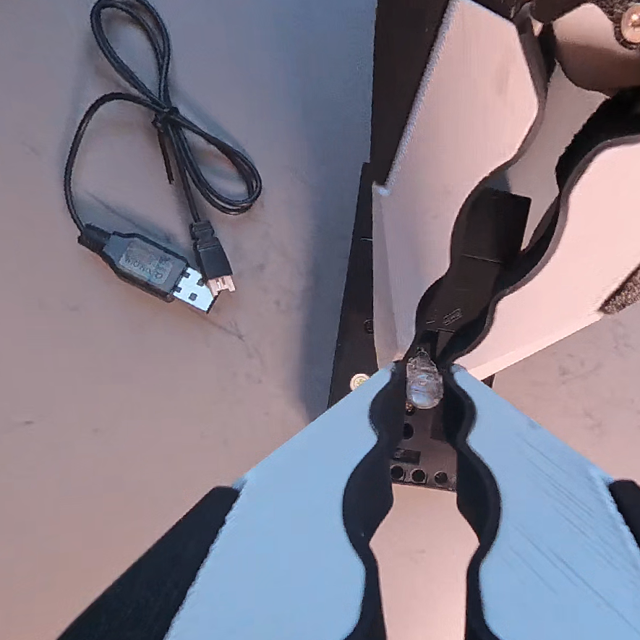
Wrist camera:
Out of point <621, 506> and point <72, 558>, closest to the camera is point <621, 506>.
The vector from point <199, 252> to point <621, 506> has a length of 171 mm.
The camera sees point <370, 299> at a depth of 206 mm.
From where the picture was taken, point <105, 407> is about 239 mm away.
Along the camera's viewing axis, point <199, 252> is 221 mm out.
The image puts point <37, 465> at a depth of 243 mm.
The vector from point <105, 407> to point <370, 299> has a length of 111 mm.
